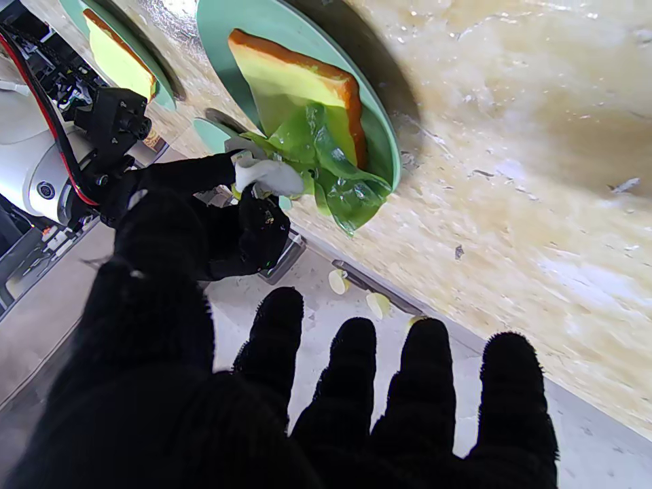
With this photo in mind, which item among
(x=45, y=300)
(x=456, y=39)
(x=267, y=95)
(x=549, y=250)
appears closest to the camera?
(x=456, y=39)

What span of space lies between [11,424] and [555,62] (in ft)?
3.19

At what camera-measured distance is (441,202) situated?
0.28 m

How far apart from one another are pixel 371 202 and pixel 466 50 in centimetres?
12.8

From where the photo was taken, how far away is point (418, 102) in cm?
20.9

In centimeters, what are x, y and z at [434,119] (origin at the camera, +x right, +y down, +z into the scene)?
(6.0, -7.0, 21.2)

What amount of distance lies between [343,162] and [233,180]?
0.08 m

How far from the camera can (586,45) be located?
0.13 meters

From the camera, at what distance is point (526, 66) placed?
152 millimetres

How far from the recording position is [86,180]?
0.837 ft

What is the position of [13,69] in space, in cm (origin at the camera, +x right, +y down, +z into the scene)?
(-22.3, -12.4, 25.1)

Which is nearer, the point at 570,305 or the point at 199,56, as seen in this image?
the point at 570,305

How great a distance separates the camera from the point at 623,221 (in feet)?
0.60

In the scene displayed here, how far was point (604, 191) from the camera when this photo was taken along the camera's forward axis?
176 mm

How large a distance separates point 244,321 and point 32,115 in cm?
49.7

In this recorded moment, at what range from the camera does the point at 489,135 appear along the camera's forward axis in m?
0.20

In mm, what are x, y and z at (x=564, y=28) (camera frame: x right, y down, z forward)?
(82, -74, 131)

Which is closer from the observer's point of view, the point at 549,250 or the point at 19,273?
the point at 549,250

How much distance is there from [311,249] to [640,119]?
58.0cm

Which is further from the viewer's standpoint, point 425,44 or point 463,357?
point 463,357

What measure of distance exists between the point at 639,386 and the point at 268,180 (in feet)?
1.13

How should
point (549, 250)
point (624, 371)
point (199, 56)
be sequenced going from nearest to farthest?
point (549, 250)
point (624, 371)
point (199, 56)

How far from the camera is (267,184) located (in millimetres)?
264
